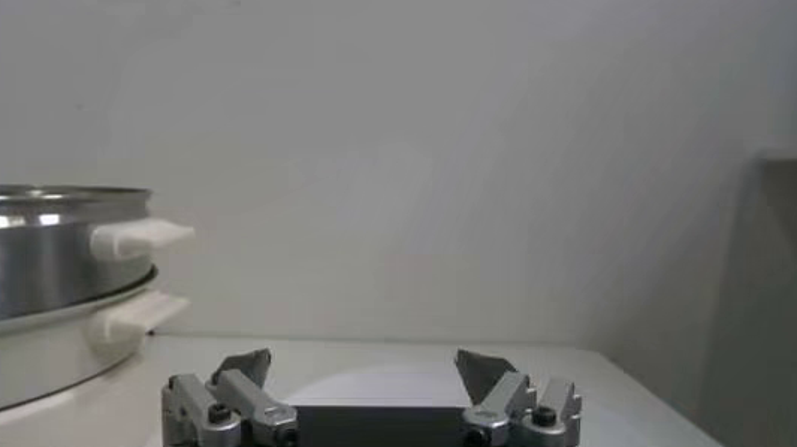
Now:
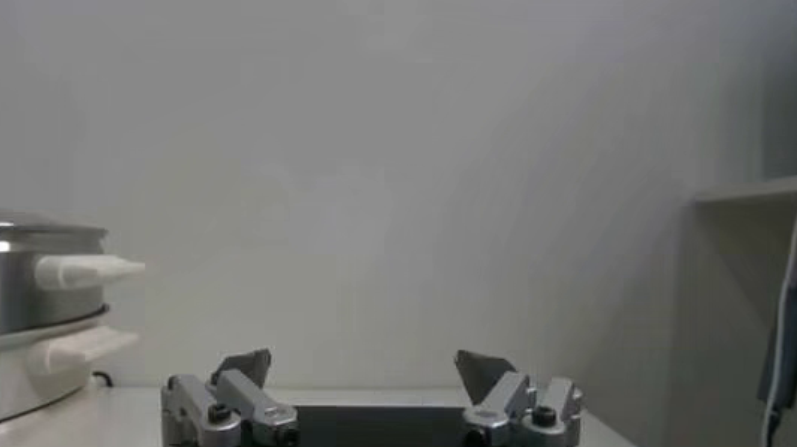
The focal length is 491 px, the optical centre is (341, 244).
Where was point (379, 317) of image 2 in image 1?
[416, 272]
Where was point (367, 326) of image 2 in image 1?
[403, 281]
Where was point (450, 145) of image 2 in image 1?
[499, 94]
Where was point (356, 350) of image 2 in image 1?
[392, 304]
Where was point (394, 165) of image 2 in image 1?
[438, 114]
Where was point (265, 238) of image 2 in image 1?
[301, 190]
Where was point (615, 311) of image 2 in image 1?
[660, 272]
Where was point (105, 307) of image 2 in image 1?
[154, 269]
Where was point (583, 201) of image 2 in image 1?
[638, 156]
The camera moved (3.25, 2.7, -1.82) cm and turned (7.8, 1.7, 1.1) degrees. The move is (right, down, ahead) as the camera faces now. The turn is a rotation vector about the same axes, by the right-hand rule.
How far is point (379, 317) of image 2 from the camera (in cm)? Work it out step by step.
In image 1: (416, 272)
Lens distortion: small
Without the rotation = (416, 272) rotated by (-7.8, -1.7, -1.1) degrees = (403, 338)
Parallax in x = 403 − 379 = 24 px
Pixels from centre = 403 − 341 = 62 px
Depth = (focal length × move right − pixels from centre × move ahead) / parallax = (491 × 3.25 − 62 × (-1.82)) / 24 = (1595.75 − (-112.84)) / 24 = 1708.59 / 24 = 71.2 cm
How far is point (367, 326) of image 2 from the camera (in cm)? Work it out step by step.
In image 1: (403, 281)
Lens distortion: small
Without the rotation = (403, 281) rotated by (-7.8, -1.7, -1.1) degrees = (391, 348)
Parallax in x = 391 − 367 = 24 px
Pixels from centre = 391 − 341 = 50 px
Depth = (focal length × move right − pixels from centre × move ahead) / parallax = (491 × 3.25 − 50 × (-1.82)) / 24 = (1595.75 − (-91)) / 24 = 1686.75 / 24 = 70.3 cm
